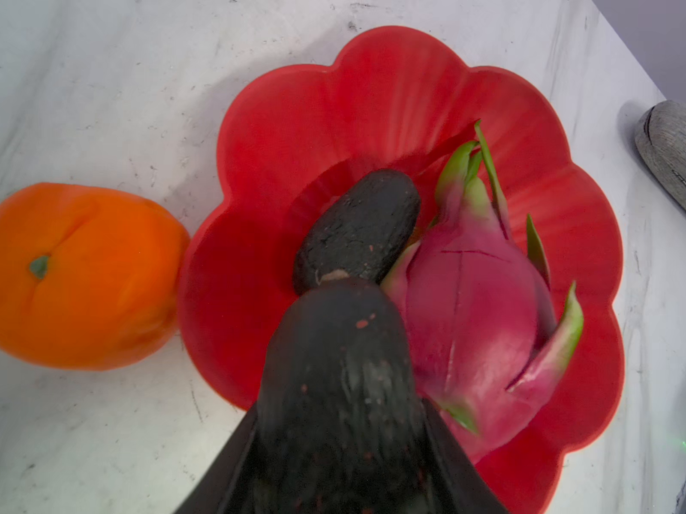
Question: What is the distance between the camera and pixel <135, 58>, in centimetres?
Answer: 17.7 centimetres

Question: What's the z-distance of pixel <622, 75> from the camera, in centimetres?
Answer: 29.0 centimetres

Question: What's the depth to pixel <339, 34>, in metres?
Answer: 0.214 metres

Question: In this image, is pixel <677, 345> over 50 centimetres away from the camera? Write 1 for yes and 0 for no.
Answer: 0

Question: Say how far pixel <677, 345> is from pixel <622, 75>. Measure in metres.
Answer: 0.252 metres

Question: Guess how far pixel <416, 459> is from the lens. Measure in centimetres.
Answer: 6.8 centimetres

